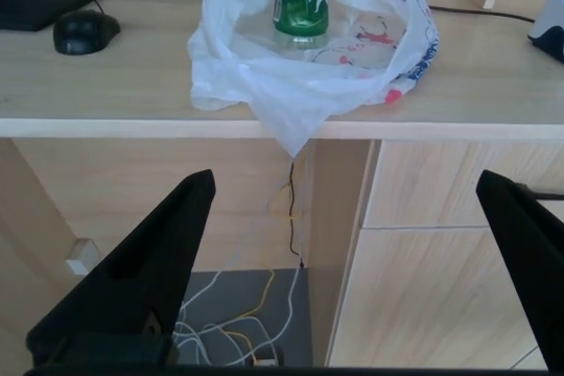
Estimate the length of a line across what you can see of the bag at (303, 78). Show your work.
Real size ≈ 22.3 cm
Endpoints: (192, 78), (420, 78)
Apparent size = 420 - 192 = 228 px
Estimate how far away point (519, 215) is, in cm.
10.6
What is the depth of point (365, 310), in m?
0.571
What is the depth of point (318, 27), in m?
0.415
